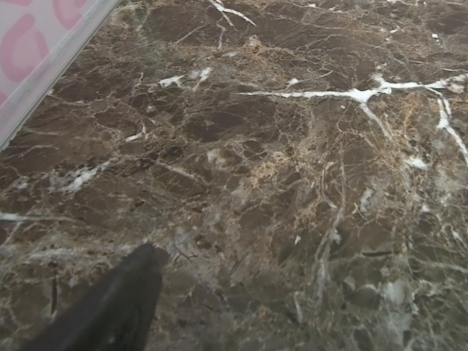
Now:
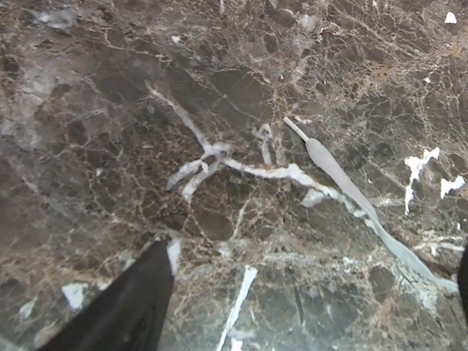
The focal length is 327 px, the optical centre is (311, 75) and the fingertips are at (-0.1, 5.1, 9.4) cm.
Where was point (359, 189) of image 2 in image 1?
out of view
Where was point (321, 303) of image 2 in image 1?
out of view
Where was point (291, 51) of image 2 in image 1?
[389, 342]
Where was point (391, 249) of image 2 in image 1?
out of view
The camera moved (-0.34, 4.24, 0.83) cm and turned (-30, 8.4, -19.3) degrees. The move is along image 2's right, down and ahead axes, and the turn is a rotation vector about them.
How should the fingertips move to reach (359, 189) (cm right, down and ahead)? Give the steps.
Match in image 1: out of view, so can't triangulate
Depth by eye ≈ 19.2 cm
Right of the camera ≈ 2.9 cm
Down from the camera ≈ 6.3 cm
Offset = (right, down, depth) − fingertips = (2.9, 6.3, 19.2) − (-0.1, 5.1, 9.4) = (3.0, 1.2, 9.8) cm
Between the fingers? no
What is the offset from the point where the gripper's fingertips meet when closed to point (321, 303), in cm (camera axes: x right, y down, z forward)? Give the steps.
Match in image 1: out of view, so can't triangulate
Depth by eye ≈ 17.2 cm
Right of the camera ≈ 0.6 cm
Down from the camera ≈ 11.2 cm
Offset = (right, down, depth) − fingertips = (0.6, 11.2, 17.2) − (-0.1, 5.1, 9.4) = (0.7, 6.1, 7.8) cm
Between the fingers? no
